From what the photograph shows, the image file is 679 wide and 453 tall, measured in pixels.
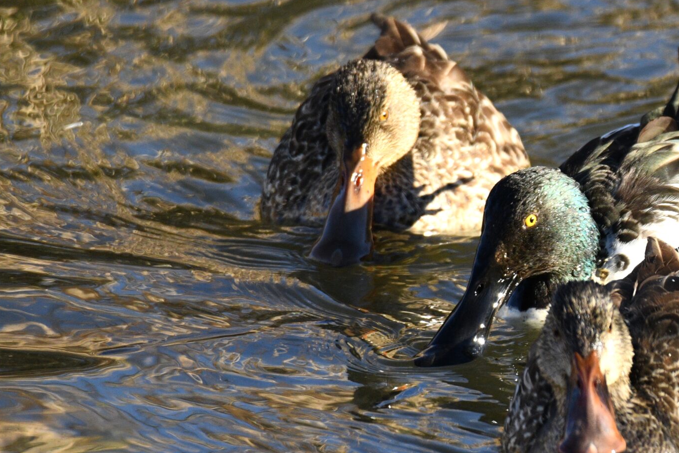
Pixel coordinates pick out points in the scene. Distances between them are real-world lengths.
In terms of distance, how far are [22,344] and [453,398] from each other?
1902mm

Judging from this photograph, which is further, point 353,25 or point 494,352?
point 353,25

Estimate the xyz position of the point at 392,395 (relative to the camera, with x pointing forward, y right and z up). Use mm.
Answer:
(12501, 220, -699)

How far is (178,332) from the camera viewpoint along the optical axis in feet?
44.5

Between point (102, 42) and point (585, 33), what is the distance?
3.51 m

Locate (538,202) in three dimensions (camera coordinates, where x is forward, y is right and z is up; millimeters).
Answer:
(13932, 918, 112)

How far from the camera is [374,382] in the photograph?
41.9 feet

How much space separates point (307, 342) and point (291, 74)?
8.06 meters

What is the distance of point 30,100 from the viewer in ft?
65.4

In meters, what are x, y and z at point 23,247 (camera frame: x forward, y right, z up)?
(15.51, -1.62, -0.11)

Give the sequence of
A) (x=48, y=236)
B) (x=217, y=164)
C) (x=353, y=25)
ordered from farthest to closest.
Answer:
(x=353, y=25) > (x=217, y=164) > (x=48, y=236)

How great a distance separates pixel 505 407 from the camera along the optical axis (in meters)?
12.6

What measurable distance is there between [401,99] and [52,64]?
14.2 ft

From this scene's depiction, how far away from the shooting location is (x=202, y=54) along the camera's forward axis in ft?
71.4

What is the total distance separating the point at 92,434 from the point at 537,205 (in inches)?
131

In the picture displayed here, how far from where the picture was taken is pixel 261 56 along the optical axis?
22.0 meters

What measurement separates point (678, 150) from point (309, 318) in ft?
6.75

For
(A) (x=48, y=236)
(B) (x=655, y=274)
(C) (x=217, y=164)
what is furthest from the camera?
(C) (x=217, y=164)

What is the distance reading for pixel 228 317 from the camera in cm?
1412

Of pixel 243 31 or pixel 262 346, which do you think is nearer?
pixel 262 346

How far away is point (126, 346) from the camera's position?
13.1 meters

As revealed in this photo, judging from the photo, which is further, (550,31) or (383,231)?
(550,31)

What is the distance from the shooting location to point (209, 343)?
525 inches
